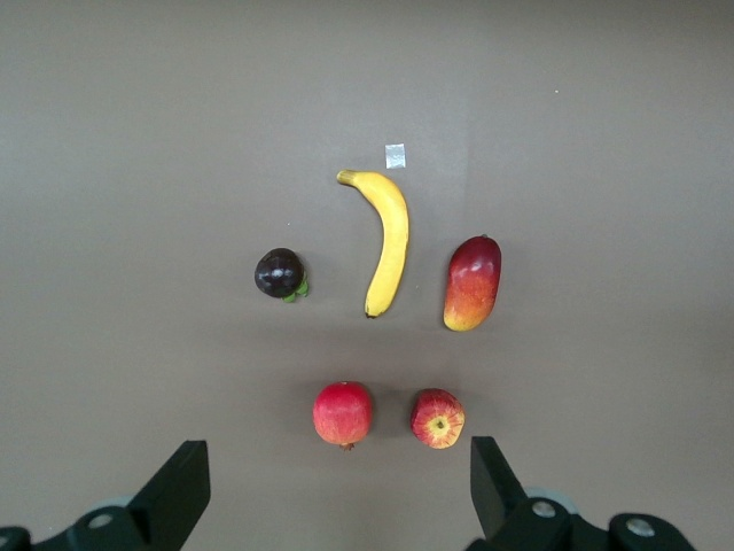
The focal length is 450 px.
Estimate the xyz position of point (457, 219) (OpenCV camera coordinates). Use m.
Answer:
(0.112, -0.079, 0.576)

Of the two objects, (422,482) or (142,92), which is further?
(422,482)

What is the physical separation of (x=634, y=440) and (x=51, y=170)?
2.851 ft

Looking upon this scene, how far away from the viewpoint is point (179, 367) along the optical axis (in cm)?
61.6

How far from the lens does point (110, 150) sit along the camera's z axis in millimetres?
581

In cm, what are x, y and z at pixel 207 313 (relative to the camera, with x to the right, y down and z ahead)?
(-22.3, 4.6, 60.5)

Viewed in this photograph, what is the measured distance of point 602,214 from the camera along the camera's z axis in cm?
56.8

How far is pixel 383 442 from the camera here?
619 millimetres

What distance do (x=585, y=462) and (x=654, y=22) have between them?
0.572 m

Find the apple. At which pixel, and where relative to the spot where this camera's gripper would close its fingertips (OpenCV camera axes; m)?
[438, 418], offset (0.095, 0.109, 0.388)

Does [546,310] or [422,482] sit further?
[422,482]

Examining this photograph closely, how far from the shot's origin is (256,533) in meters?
0.645

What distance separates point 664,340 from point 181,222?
0.661m

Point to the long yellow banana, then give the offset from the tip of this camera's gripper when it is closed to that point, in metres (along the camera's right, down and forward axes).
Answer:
(388, 239), offset (0.032, -0.113, 0.385)

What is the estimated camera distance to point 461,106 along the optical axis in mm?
558

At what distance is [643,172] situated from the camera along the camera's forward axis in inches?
22.03

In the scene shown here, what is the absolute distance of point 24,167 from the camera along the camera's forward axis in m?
0.588

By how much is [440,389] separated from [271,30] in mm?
515
